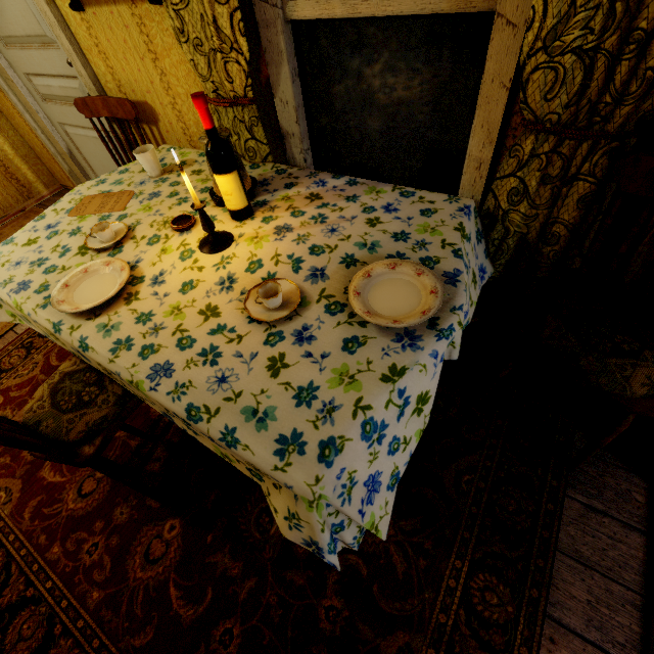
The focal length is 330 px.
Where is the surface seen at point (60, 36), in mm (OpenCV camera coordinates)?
(-1647, -1799, 2023)

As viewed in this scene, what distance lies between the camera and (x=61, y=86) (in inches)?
101

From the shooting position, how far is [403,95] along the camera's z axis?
140 cm

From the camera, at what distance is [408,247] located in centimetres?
122

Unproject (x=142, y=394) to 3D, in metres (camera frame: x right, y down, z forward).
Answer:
(-0.61, 0.22, 1.08)

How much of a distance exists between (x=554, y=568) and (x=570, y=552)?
0.32ft

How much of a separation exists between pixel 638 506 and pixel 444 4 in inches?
81.1

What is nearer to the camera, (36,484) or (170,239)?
(170,239)

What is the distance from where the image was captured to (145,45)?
5.95 ft

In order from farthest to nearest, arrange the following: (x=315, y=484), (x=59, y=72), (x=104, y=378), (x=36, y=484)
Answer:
(x=59, y=72)
(x=36, y=484)
(x=104, y=378)
(x=315, y=484)

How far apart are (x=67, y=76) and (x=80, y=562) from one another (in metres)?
3.21

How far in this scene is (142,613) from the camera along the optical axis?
1346 millimetres

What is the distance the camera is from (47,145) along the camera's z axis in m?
3.22

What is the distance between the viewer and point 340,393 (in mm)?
889

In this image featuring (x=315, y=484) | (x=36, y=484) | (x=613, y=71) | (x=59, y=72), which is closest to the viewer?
(x=315, y=484)

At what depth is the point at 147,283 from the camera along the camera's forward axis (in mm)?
1279

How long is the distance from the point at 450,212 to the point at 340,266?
1.70 ft

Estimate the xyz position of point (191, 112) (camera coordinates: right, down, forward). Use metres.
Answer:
(-0.83, -1.31, 2.00)

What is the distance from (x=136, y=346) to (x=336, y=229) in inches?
33.7

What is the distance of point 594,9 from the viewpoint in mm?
828

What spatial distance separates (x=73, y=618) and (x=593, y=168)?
8.58 ft

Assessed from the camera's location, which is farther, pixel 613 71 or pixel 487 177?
pixel 487 177

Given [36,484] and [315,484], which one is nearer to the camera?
[315,484]
